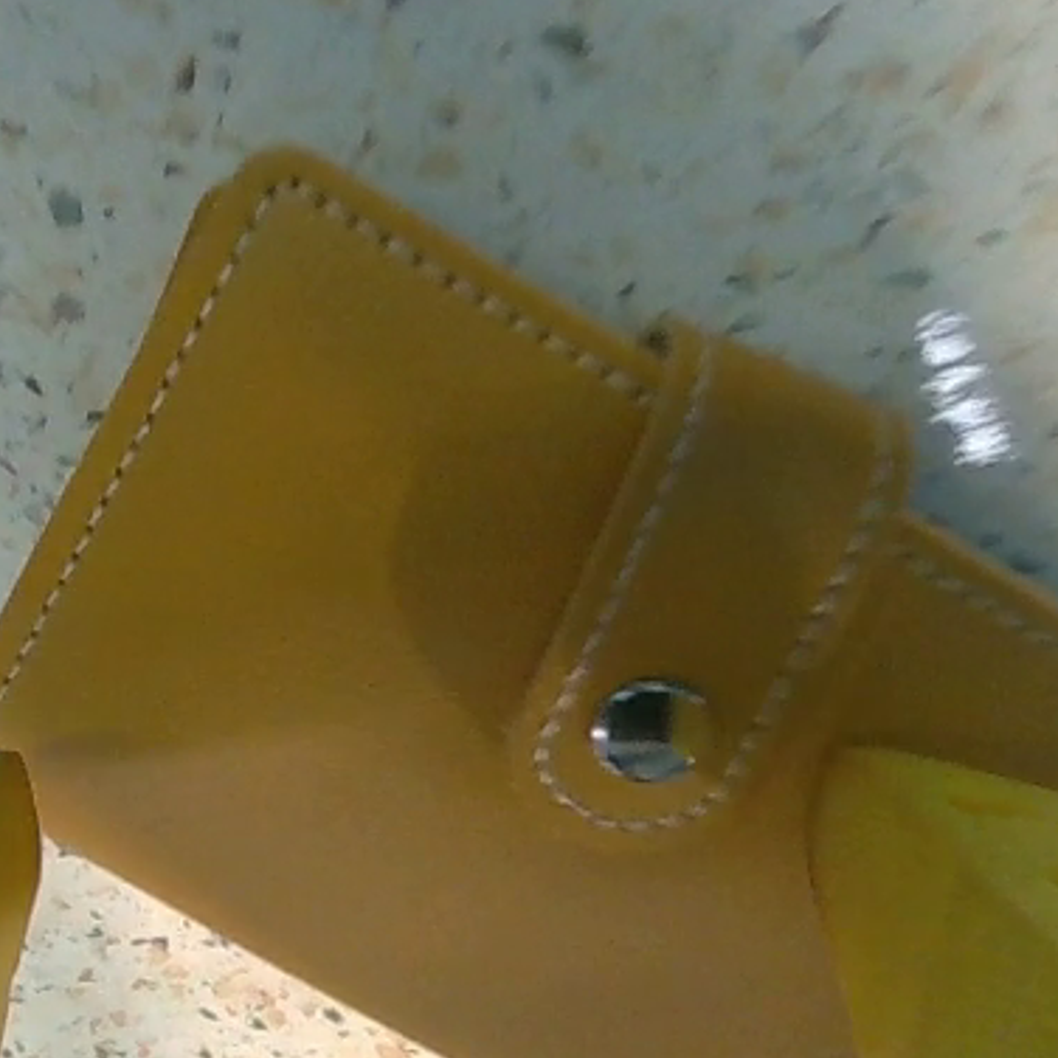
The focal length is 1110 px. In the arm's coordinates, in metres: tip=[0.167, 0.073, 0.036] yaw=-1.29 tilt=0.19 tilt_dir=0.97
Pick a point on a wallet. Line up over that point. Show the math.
Wallet: pixel (431, 614)
Where the gripper would land: (429, 771)
Error right in the picture ≈ 0.000 m
Error up in the picture ≈ 0.016 m
Picture right, in the arm's axes = (cos(yaw), sin(yaw)) = (cos(-1.29), sin(-1.29)) = (0.277, -0.961)
Picture up, in the arm's axes = (-sin(yaw), cos(yaw)) = (0.961, 0.277)
Move = error right × picture right + error up × picture up = 0.000 × (0.277, -0.961) + 0.016 × (0.961, 0.277) = (0.015, 0.004) m
Target = tip + move = (0.167, 0.073) + (0.015, 0.004) = (0.182, 0.077) m
Distance to move = √(0.015² + 0.004²) = 0.016 m
Lined up to begin with (within 0.02 m)? 0.016 < 0.02, so yes
